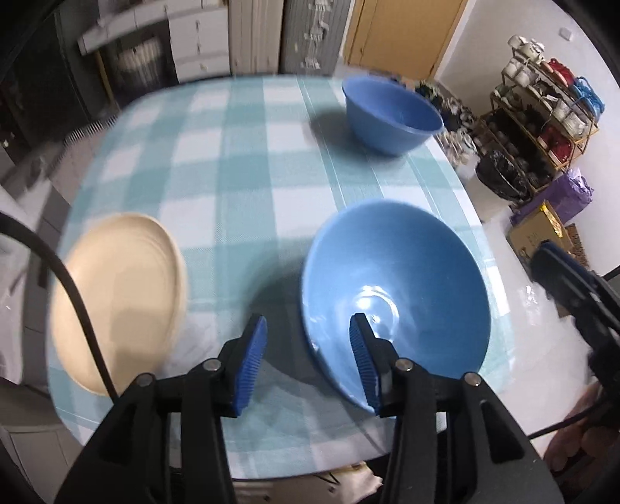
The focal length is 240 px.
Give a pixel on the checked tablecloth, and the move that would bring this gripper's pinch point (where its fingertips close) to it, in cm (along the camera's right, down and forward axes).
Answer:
[233,155], offset (-10.8, -18.2, 18.0)

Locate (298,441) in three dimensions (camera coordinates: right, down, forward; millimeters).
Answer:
(-9, 179, 180)

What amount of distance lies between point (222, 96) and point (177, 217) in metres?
0.300

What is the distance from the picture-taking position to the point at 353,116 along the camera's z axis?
296mm

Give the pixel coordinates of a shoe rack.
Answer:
[543, 116]

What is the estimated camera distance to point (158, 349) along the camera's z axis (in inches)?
7.14

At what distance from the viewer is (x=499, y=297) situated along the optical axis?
0.889 ft

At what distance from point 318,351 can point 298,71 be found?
5.111 feet

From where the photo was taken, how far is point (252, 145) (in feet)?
1.056

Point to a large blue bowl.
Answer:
[395, 279]

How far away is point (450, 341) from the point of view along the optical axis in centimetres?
17.7

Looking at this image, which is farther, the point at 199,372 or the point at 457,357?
the point at 457,357

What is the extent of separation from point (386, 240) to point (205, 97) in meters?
0.452

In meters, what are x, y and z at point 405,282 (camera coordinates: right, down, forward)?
(0.096, 0.025, 0.220)

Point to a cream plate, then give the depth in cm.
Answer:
(124,295), 20.2 cm

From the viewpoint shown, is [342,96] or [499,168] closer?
[342,96]

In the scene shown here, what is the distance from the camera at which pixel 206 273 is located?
238 millimetres

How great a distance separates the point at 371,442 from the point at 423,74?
256.7 cm

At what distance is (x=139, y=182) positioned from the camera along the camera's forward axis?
27.5cm

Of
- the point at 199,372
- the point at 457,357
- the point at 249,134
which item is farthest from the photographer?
the point at 249,134

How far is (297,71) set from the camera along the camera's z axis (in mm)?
1133
